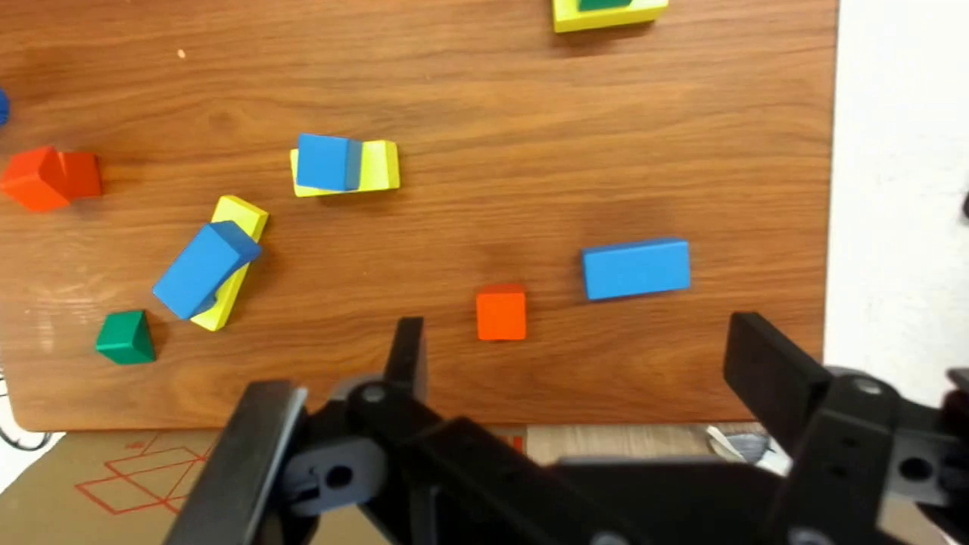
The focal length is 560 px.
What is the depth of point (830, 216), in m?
0.34
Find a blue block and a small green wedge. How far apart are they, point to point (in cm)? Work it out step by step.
Blue block: at (326, 162), depth ≈ 30.8 cm
Small green wedge: at (125, 337), depth ≈ 37.9 cm
Difference in the image plane ≈ 18.9 cm
Depth difference = 37.9 - 30.8 = 7.1 cm
Total distance = √(difference in the image plane² + depth difference²) = √(18.9² + 7.1²) = 20.2 cm
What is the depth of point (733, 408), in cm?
36.9
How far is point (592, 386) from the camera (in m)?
0.38
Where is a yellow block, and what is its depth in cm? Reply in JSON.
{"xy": [380, 166], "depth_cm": 33.1}
